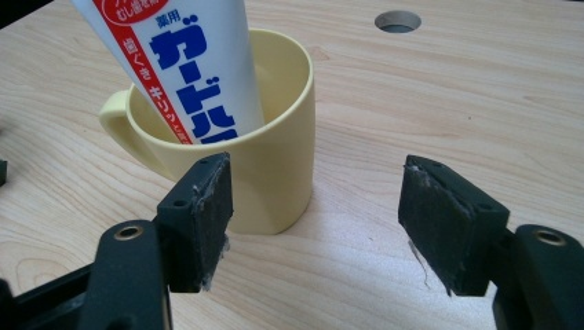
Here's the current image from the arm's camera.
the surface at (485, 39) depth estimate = 293 millimeters.
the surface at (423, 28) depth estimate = 317 millimeters.
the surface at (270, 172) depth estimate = 138 millimeters.
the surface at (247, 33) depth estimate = 115 millimeters.
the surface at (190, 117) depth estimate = 128 millimeters.
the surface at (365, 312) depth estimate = 163 millimeters.
